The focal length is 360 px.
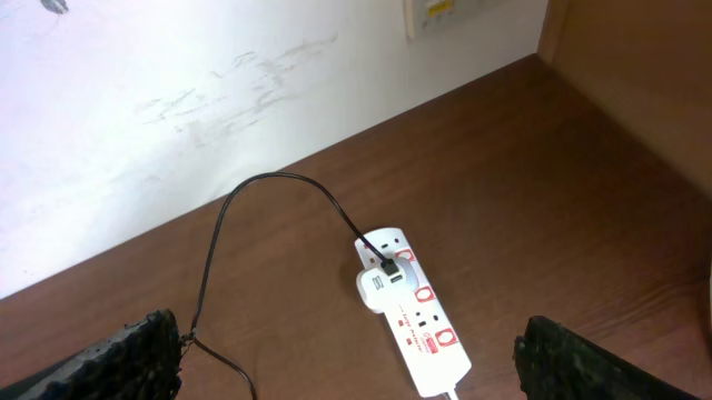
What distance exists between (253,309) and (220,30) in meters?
0.35

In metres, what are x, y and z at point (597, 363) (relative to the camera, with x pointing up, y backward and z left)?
(-0.031, -0.067, -0.046)

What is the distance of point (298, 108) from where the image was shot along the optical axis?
1.723 feet

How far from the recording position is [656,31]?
17.22 inches

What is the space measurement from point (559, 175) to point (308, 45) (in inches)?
15.13

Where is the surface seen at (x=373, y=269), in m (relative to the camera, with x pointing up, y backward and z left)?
(-0.083, -0.425, -0.024)

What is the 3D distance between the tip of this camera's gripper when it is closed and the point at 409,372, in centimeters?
36.7

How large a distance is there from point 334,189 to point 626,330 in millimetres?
407

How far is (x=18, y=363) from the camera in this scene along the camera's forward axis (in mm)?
522

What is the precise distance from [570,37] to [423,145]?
0.28 m

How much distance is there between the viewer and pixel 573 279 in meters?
0.43

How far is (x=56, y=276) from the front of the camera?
590 mm

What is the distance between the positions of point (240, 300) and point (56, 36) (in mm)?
363

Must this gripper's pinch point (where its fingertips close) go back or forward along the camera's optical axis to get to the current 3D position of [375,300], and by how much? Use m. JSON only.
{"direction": "forward", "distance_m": 0.315}

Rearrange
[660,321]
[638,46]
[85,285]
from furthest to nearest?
[85,285]
[638,46]
[660,321]

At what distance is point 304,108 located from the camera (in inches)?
20.82

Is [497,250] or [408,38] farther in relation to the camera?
[408,38]

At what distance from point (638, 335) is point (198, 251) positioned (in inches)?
22.80

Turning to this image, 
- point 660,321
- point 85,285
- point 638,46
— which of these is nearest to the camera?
point 660,321

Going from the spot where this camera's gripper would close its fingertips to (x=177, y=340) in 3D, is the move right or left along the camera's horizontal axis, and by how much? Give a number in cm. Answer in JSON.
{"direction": "left", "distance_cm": 4.6}

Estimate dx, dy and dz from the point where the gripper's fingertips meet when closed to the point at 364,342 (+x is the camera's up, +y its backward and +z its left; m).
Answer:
(-0.142, -0.348, -0.014)

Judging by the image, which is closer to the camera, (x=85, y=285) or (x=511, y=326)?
(x=511, y=326)

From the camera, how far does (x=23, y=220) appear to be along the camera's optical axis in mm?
490

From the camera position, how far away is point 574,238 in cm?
45.6

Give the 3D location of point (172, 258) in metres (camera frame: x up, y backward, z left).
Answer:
(-0.093, -0.562, 0.281)

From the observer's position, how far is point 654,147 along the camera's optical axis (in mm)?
493

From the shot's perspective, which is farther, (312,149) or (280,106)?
(312,149)
